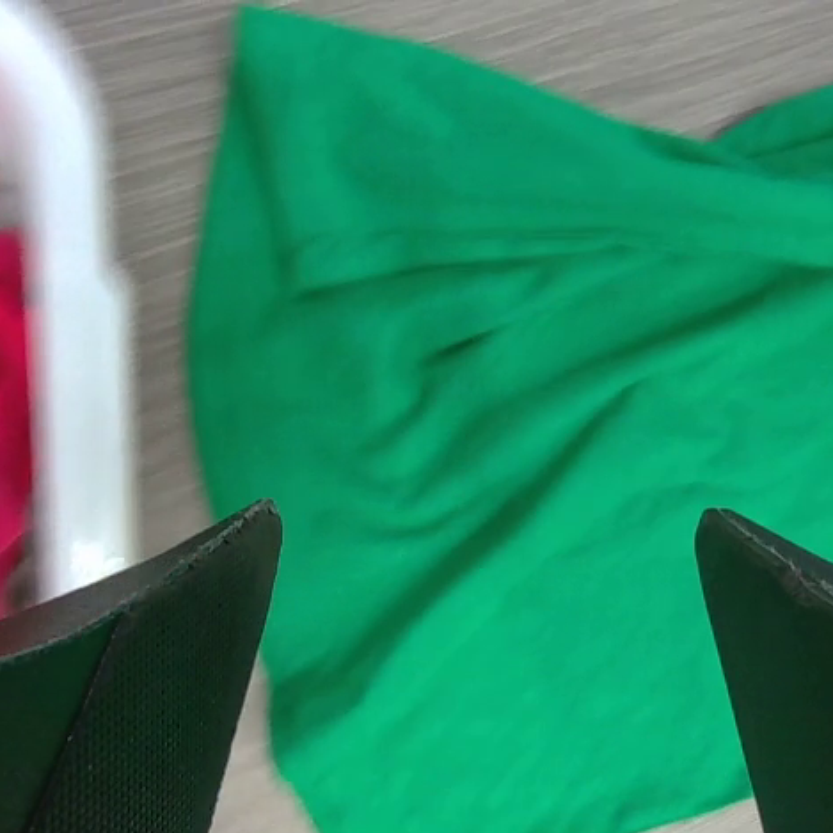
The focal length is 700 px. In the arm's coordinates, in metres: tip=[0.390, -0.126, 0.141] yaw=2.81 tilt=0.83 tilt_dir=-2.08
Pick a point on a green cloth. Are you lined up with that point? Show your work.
Green cloth: pixel (510, 329)
Where the gripper would land, going straight down: (439, 457)
Gap right in the image: about 0.027 m
Gap up in the image: about 0.048 m
Image right, in the arm's axes = (cos(yaw), sin(yaw)) = (cos(2.81), sin(2.81)) = (-0.946, 0.326)
Image up, in the arm's axes = (-sin(yaw), cos(yaw)) = (-0.326, -0.946)
Move = gap right * image right + gap up * image up = 0.027 * (-0.946, 0.326) + 0.048 * (-0.326, -0.946) = (-0.041, -0.037) m
Target = tip + move = (0.390, -0.126) + (-0.041, -0.037) = (0.349, -0.163) m
Length of the move = sqrt((-0.041)^2 + (-0.037)^2) = 0.055 m
Lined up (within 0.02 m)? 0.055 >= 0.02, so no
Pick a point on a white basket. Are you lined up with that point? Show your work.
White basket: pixel (16, 96)
Where the gripper would land, going straight down: (439, 457)
Gap right in the image: about -0.096 m
Gap up in the image: about 0.086 m
Image right, in the arm's axes = (cos(yaw), sin(yaw)) = (cos(2.81), sin(2.81)) = (-0.946, 0.326)
Image up, in the arm's axes = (-sin(yaw), cos(yaw)) = (-0.326, -0.946)
Move = gap right * image right + gap up * image up = -0.096 * (-0.946, 0.326) + 0.086 * (-0.326, -0.946) = (0.063, -0.113) m
Target = tip + move = (0.390, -0.126) + (0.063, -0.113) = (0.453, -0.239) m
Length of the move = sqrt(0.063^2 + (-0.113)^2) = 0.129 m
Lined up (within 0.02 m)? 0.129 >= 0.02, so no
